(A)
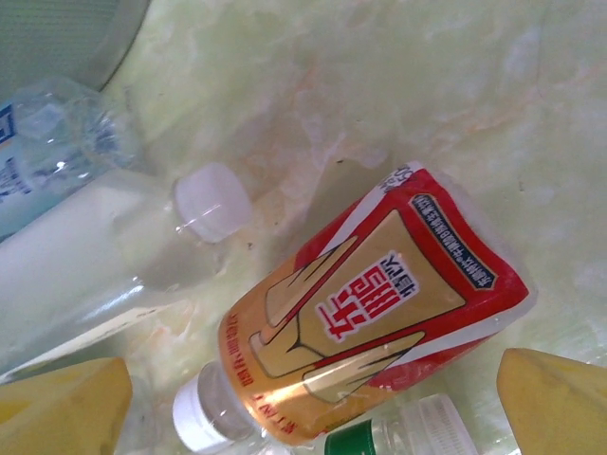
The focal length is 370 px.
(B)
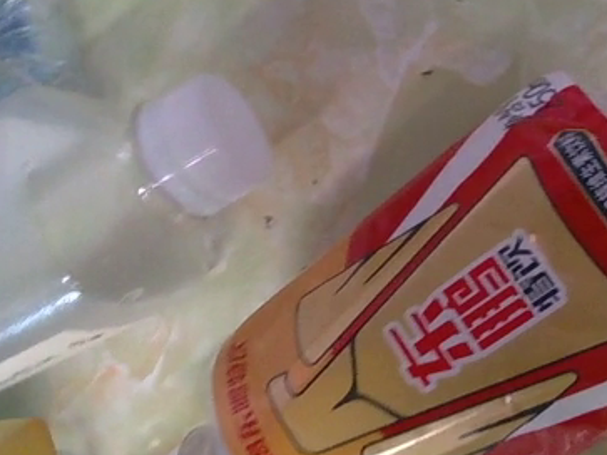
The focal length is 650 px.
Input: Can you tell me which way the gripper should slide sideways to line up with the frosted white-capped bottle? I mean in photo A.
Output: Left.
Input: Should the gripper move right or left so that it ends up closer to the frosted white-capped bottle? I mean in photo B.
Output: Left.
